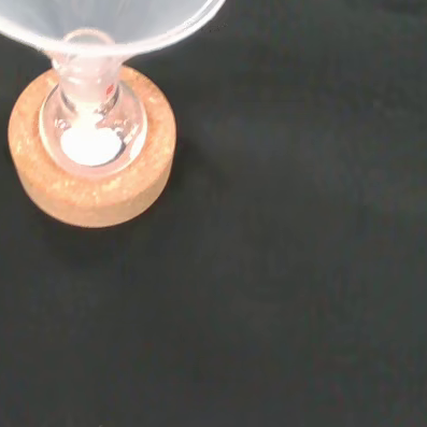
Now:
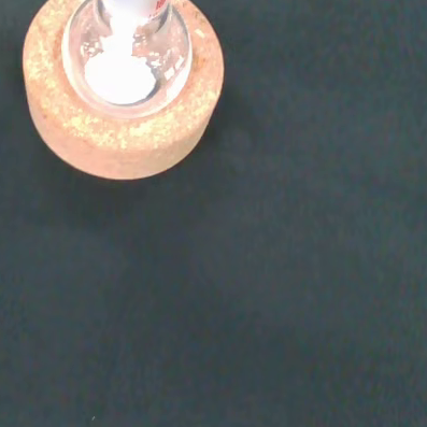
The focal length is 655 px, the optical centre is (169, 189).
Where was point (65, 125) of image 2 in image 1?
[48, 190]
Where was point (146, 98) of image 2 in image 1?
[114, 158]
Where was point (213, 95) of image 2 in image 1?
[168, 150]
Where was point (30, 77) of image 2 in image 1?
[16, 154]
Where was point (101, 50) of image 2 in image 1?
[70, 126]
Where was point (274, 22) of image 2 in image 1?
[220, 77]
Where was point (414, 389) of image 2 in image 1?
[368, 377]
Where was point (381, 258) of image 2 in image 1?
[329, 268]
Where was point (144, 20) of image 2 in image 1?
[100, 103]
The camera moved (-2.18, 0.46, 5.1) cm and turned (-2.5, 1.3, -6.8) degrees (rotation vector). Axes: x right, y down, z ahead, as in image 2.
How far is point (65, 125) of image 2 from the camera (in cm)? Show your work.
Same point in image 1: (48, 190)
Lens distortion: small
With the camera's turn undone = (48, 190) rotated by (2.5, -1.3, 6.8) degrees = (35, 146)
Shift in x = 35 - 65 = -30 px
Pixels from centre = 35 - 169 = -134 px
Depth = (focal length * move right - pixels from centre * move ahead) / shift = (655 * (-2.18) - (-134) * 5.1) / (-30) = (-1427.9 - (-683.4)) / (-30) = -744.5 / (-30) = 24.8 cm
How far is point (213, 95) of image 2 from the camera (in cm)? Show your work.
Same point in image 1: (168, 150)
Lens distortion: small
With the camera's turn undone = (168, 150) rotated by (2.5, -1.3, 6.8) degrees = (159, 121)
Shift in x = 159 - 213 = -54 px
Pixels from centre = 159 - 169 = -10 px
Depth = (focal length * move right - pixels from centre * move ahead) / shift = (655 * (-2.18) - (-10) * 5.1) / (-54) = (-1427.9 - (-51)) / (-54) = -1376.9 / (-54) = 25.5 cm
